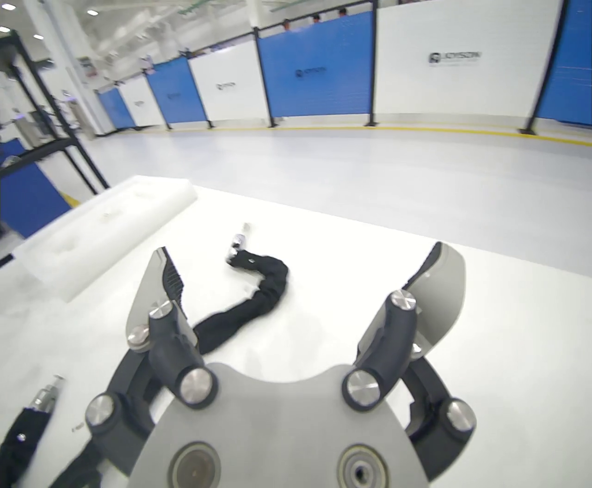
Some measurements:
[request] Guess how far the point at (385, 103) is from the lens.
[reply] From the viewpoint of this photo, the point at (385, 103) is 2.34 m away.
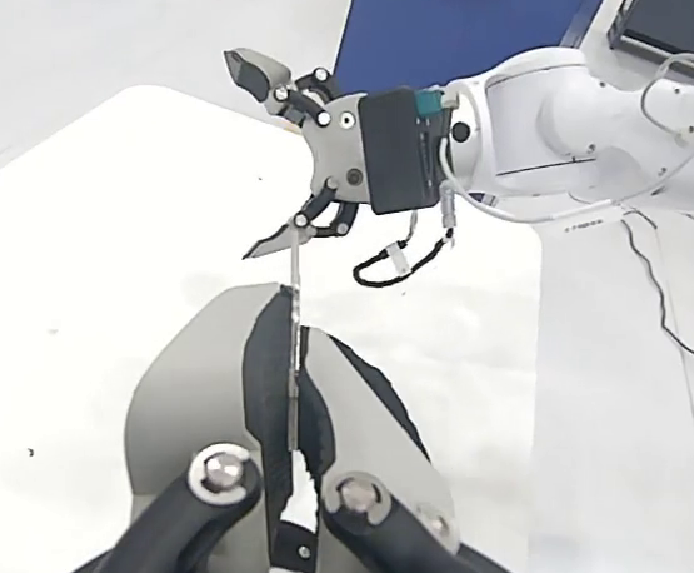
[request] Guess how far the point at (96, 94) is from the lens.
[reply] From the viewpoint of this photo, the point at (96, 94) is 1.99 m away.
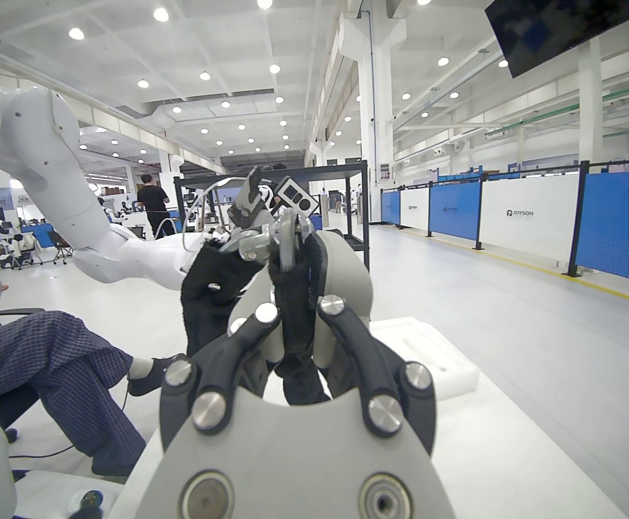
[request] Guess how far the point at (214, 356) is from the lens.
[reply] From the viewpoint of this photo, the point at (214, 356) is 0.08 m away.
